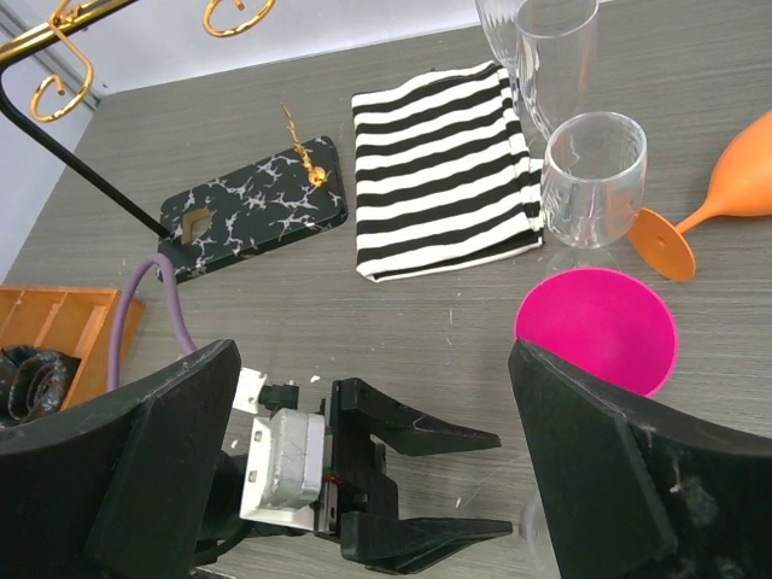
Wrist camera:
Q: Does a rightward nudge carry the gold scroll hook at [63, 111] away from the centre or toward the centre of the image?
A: Toward the centre
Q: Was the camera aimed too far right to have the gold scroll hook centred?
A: Yes
